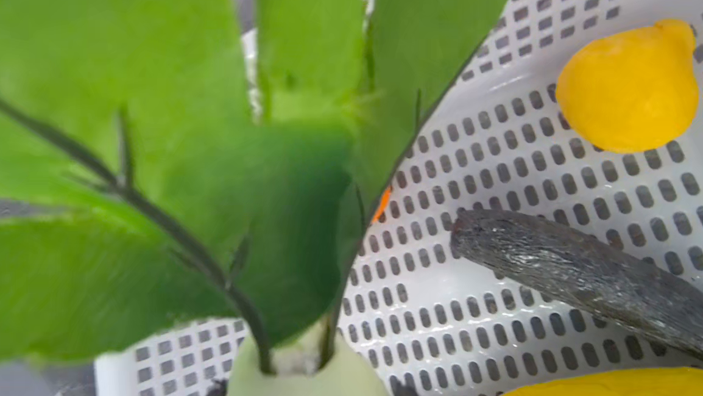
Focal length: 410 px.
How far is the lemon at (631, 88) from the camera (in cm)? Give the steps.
Physical span ≈ 4.9 cm
Endpoints: (615, 35), (650, 148)
Apparent span = √((650 - 615)² + (148 - 35)²) = 118 px
Depth = focal length · physical span / apparent span = 410 · 4.9 / 118 = 17.0 cm
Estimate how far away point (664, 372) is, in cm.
17.3
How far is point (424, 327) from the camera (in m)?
0.250
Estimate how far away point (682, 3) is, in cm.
18.9
